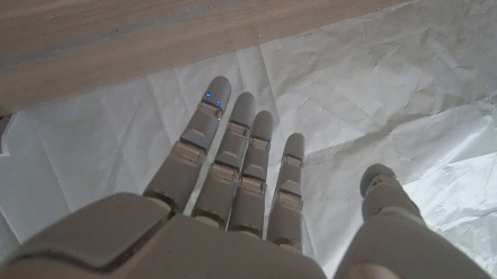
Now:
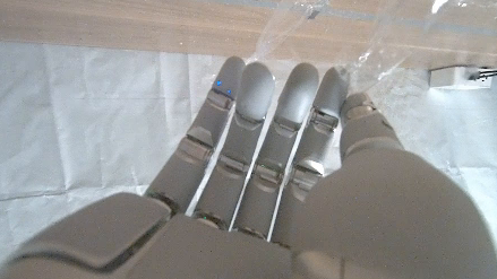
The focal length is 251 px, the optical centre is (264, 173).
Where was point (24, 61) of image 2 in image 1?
[137, 95]
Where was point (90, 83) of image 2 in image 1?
[187, 97]
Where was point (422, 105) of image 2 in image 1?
out of view
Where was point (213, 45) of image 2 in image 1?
[286, 27]
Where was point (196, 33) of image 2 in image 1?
[277, 20]
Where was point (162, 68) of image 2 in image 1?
[241, 65]
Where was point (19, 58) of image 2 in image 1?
[133, 93]
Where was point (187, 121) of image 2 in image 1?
[271, 107]
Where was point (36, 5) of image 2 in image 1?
[163, 41]
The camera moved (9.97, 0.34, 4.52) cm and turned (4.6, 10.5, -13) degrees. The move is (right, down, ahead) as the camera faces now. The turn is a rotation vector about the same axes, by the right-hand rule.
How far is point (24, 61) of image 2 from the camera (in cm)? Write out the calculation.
Match in image 1: (137, 95)
Lens distortion: small, but non-square pixels can throw off triangulation
Depth: about 44.4 cm
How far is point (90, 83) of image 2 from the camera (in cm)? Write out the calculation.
Match in image 1: (187, 97)
Lens distortion: small, but non-square pixels can throw off triangulation
Depth: about 47.5 cm
